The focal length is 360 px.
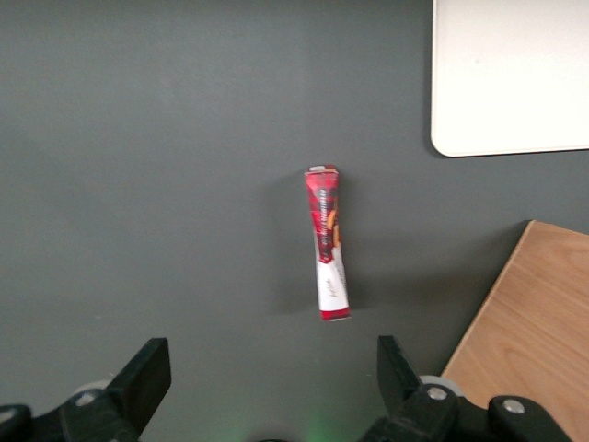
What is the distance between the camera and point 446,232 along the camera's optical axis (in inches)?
22.77

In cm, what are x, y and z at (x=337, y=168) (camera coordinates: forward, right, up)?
(55.9, 6.3, 8.9)

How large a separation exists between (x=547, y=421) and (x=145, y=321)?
2.104 feet

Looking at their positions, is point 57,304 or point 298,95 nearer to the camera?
point 298,95

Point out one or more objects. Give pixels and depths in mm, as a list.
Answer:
- cream-white tray (513, 74): 520 mm
- red cookie box (327, 244): 472 mm
- wooden two-drawer cabinet (530, 323): 489 mm

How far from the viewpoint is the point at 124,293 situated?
2.015ft

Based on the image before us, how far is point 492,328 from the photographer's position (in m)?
0.552

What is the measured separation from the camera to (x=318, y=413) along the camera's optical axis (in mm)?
662

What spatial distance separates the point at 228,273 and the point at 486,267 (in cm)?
43.0

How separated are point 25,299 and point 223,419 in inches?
16.25

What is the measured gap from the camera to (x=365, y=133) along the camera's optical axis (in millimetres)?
545

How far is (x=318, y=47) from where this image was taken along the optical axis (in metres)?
0.520

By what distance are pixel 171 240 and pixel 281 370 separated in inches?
11.85

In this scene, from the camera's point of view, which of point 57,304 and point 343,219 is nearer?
point 343,219

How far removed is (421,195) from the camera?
56.5 cm

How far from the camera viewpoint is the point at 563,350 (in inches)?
16.90

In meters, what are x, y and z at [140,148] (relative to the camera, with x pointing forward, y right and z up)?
(0.558, -0.246, 0.121)

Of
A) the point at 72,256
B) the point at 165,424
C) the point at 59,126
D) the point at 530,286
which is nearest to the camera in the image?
the point at 530,286
